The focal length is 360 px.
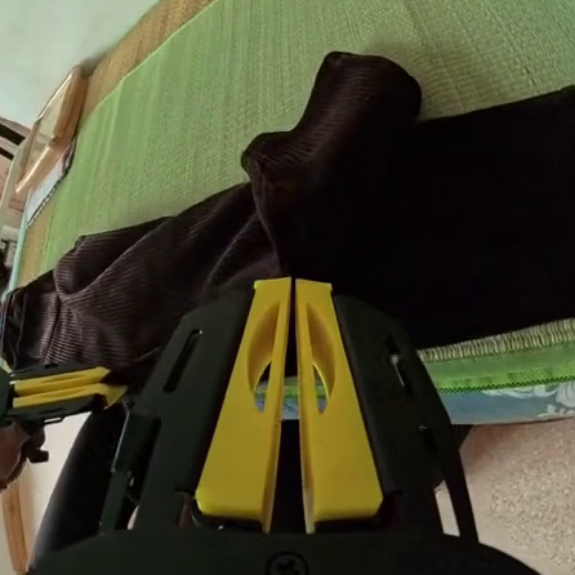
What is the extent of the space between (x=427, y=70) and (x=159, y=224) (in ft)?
1.524

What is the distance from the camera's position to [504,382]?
0.309 m

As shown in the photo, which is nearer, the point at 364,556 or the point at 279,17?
the point at 364,556

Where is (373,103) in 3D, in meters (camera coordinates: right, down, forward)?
(0.087, -0.187, 0.337)

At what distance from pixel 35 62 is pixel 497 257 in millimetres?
1729

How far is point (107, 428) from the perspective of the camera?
24.48 inches

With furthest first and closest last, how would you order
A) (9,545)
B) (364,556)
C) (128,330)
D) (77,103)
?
(9,545) → (77,103) → (128,330) → (364,556)

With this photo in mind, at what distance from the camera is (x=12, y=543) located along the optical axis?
8.055 feet

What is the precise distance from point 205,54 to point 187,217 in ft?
1.430

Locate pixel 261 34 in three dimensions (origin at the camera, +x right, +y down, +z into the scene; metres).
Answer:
(-0.052, -0.494, 0.607)

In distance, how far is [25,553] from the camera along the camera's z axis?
2480 mm

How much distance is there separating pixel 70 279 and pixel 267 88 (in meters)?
0.535

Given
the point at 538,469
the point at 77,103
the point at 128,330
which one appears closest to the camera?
the point at 128,330

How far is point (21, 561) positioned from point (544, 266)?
4.633 meters

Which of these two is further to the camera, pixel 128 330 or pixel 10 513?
pixel 10 513

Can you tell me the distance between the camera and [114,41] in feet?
3.670

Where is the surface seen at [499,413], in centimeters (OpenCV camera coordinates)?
(23.3, 13.7, 34.3)

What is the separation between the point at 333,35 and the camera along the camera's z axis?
514 mm

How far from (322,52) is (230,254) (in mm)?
365

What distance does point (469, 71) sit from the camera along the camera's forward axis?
0.374 meters

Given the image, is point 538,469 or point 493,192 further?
point 538,469

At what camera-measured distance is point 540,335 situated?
28.8 cm

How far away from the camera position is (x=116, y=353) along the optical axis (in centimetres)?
61.4
